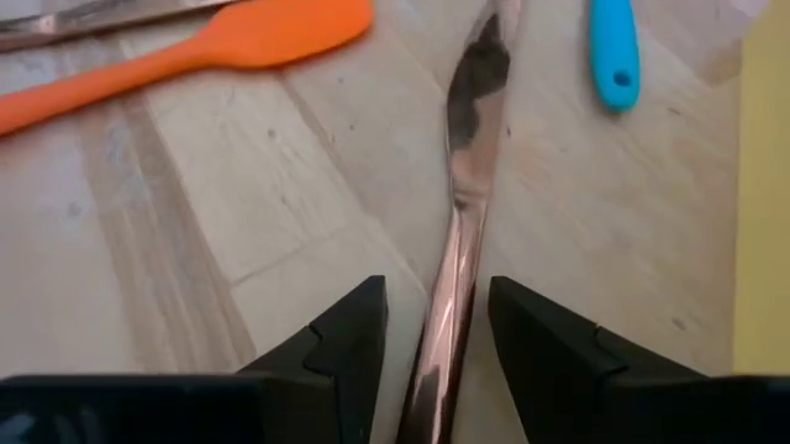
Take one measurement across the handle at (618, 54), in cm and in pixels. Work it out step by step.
Physical size ≈ 1.6 cm
Endpoints: (592, 56), (638, 53)
Apparent size = sqrt((638 - 592)^2 + (56 - 53)^2) = 46 px
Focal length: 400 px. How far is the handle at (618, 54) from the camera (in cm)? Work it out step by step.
Depth = focal length * physical size / apparent size = 400 * 1.6 / 46 = 13.9 cm
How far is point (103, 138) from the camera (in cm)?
12.3
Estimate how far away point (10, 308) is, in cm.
10.1
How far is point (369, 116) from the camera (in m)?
0.13
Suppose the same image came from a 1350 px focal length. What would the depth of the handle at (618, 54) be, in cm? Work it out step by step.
Depth = focal length * physical size / apparent size = 1350 * 1.6 / 46 = 47.0 cm
